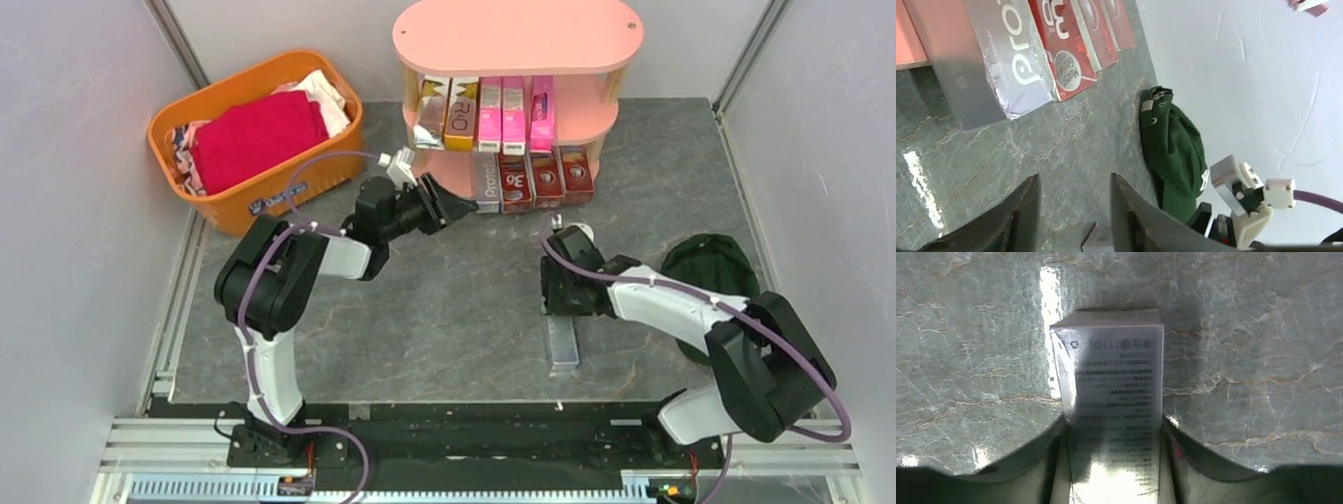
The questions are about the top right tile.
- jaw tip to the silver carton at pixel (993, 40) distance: 8.2 cm
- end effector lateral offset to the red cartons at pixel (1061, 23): left 0.9 cm
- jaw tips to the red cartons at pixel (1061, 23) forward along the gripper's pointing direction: 12.2 cm
